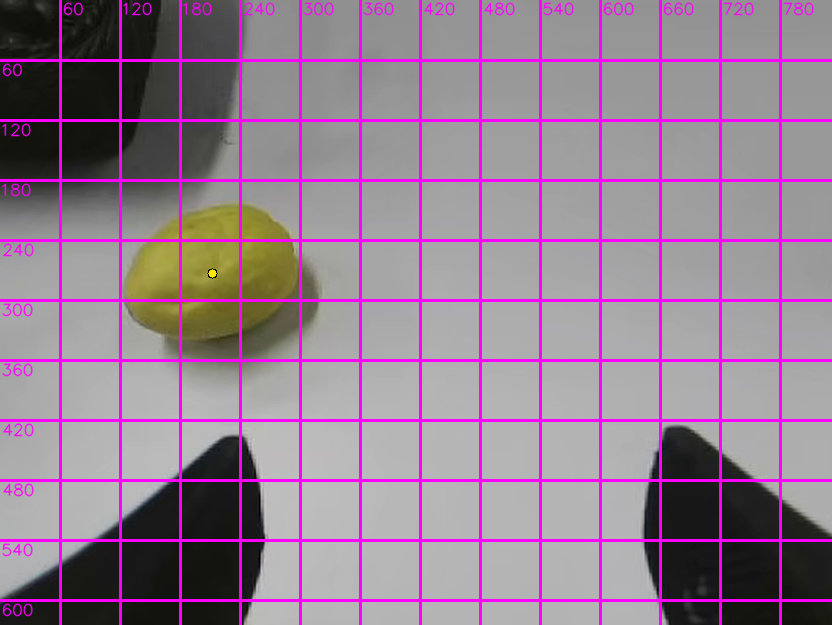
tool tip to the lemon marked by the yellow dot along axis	0.225 m
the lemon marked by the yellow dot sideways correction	0.108 m left
